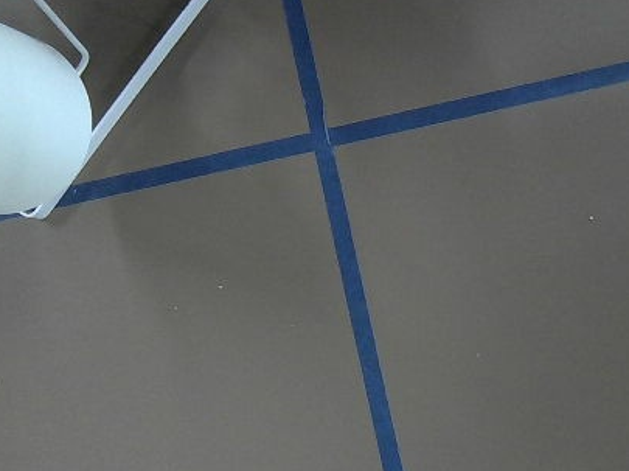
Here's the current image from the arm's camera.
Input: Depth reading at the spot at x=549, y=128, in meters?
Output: approximately 0.368 m
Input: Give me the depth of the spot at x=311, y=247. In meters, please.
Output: approximately 0.374 m
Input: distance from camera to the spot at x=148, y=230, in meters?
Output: approximately 0.379 m
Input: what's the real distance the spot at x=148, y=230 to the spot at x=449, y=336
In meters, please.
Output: approximately 0.166 m
